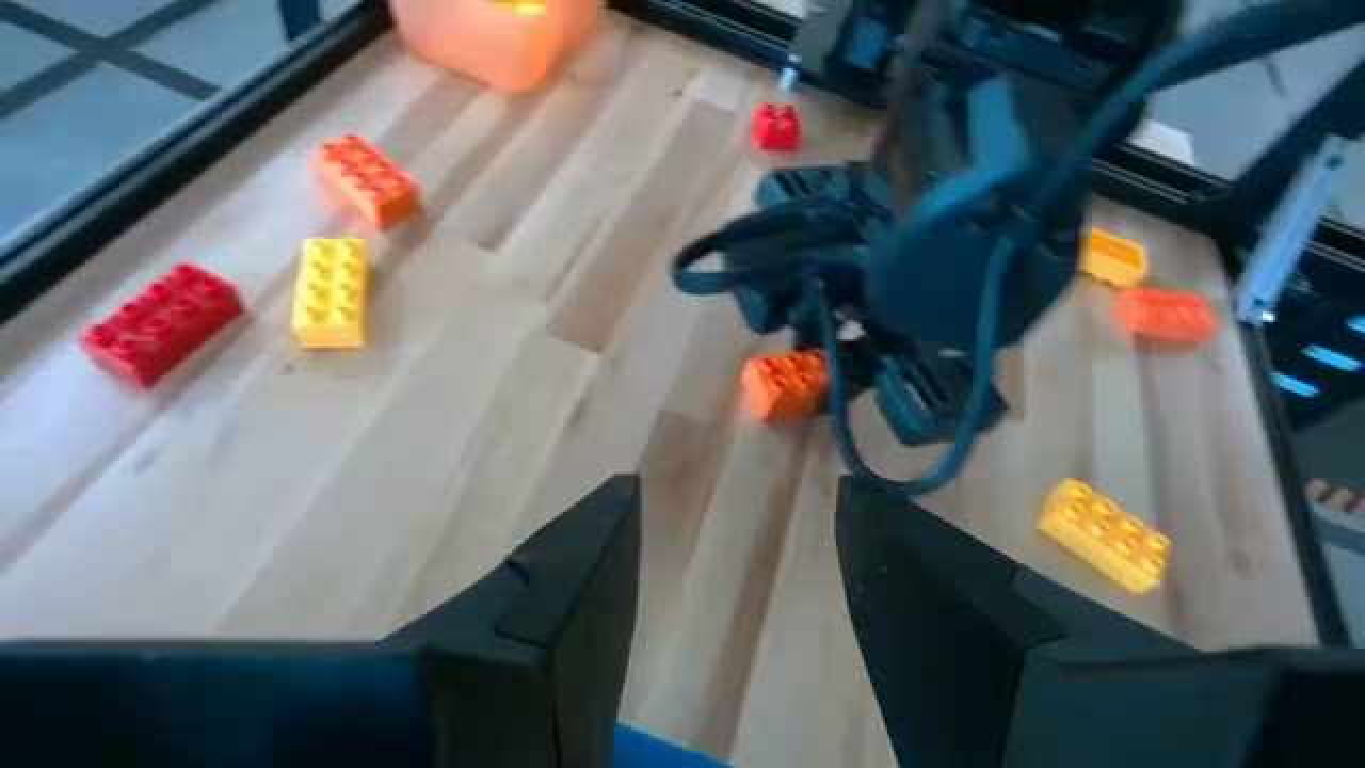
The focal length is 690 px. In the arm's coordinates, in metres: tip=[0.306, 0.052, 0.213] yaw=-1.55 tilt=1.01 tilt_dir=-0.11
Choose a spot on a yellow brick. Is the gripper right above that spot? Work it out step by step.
Yellow brick: pixel (1112, 540)
Spot straight below the gripper: (608, 758)
Gap right in the picture ≈ 0.271 m
Gap up in the picture ≈ 0.111 m
Picture right, in the arm's axes = (cos(yaw), sin(yaw)) = (cos(-1.55), sin(-1.55)) = (0.021, -1.000)
Picture up, in the arm's axes = (-sin(yaw), cos(yaw)) = (1.000, 0.021)
Move = gap right · picture right + gap up · picture up = 0.271 · (0.021, -1.000) + 0.111 · (1.000, 0.021) = (0.117, -0.269) m
Goal = tip + move = (0.306, 0.052) + (0.117, -0.269) = (0.423, -0.217) m
Distance to move = √(0.117² + (-0.269)²) = 0.293 m
Lined up (within 0.02 m)? 0.293 ≥ 0.02, so no
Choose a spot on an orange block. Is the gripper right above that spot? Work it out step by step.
Orange block: pixel (363, 173)
Spot straight below the gripper: (608, 758)
Gap right in the picture ≈ -0.174 m
Gap up in the picture ≈ 0.310 m
Picture right, in the arm's axes = (cos(yaw), sin(yaw)) = (cos(-1.55), sin(-1.55)) = (0.021, -1.000)
Picture up, in the arm's axes = (-sin(yaw), cos(yaw)) = (1.000, 0.021)
Move = gap right · picture right + gap up · picture up = -0.174 · (0.021, -1.000) + 0.310 · (1.000, 0.021) = (0.306, 0.181) m
Goal = tip + move = (0.306, 0.052) + (0.306, 0.181) = (0.612, 0.233) m
Distance to move = √(0.306² + 0.181²) = 0.356 m
Lined up (within 0.02 m)? 0.356 ≥ 0.02, so no
